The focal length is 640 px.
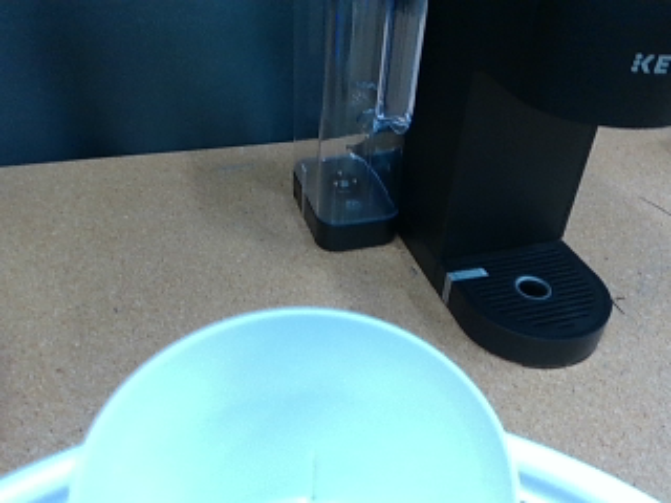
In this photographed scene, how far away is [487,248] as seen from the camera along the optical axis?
1.752 ft

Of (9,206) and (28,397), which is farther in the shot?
(9,206)

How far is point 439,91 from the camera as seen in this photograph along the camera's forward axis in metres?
0.48

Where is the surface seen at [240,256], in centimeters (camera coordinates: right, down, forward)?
(-9.3, 0.5, 56.2)

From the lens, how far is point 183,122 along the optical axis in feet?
2.27

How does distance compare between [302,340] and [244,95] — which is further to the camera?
[244,95]

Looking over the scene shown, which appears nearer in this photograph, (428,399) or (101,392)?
(428,399)

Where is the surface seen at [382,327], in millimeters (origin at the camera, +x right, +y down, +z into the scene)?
(8, 16, 132)

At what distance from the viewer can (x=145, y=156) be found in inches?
27.15

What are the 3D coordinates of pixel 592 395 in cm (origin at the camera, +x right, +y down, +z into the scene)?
(17.4, 10.2, 45.8)

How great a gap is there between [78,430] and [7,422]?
46mm

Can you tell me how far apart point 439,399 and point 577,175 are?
429mm

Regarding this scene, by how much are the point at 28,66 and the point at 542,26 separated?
0.49 m

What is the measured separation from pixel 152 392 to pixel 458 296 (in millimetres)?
396

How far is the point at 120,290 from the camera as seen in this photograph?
20.36 inches

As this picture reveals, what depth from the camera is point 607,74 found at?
34.6 centimetres

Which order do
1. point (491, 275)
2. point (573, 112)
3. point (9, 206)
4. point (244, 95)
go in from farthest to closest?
1. point (244, 95)
2. point (9, 206)
3. point (491, 275)
4. point (573, 112)

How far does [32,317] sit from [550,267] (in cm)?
40.6

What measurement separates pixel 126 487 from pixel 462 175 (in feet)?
1.29

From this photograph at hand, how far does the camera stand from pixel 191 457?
0.14 meters

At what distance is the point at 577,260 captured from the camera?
53.5 centimetres

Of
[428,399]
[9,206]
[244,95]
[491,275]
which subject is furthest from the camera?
[244,95]

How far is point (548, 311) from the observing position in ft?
1.59
